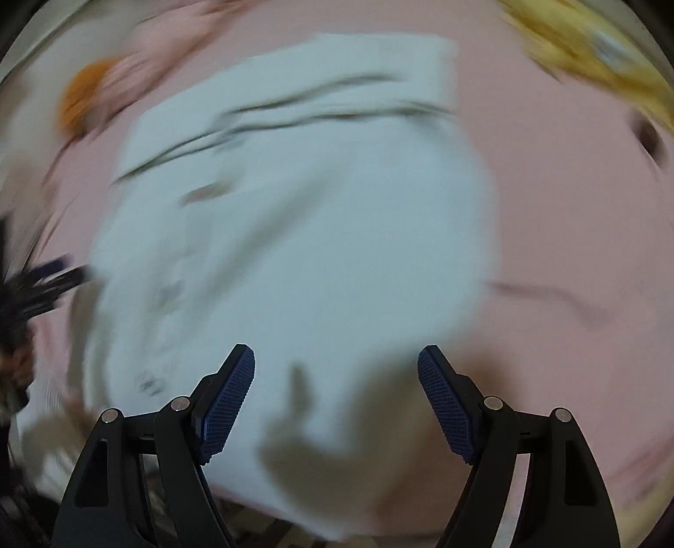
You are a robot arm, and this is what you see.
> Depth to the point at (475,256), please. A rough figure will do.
6 in
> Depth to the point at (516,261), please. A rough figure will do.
6 in
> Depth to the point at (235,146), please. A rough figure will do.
10 in
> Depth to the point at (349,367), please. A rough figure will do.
6 in
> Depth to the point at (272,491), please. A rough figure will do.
5 in
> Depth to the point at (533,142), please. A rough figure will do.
7 in
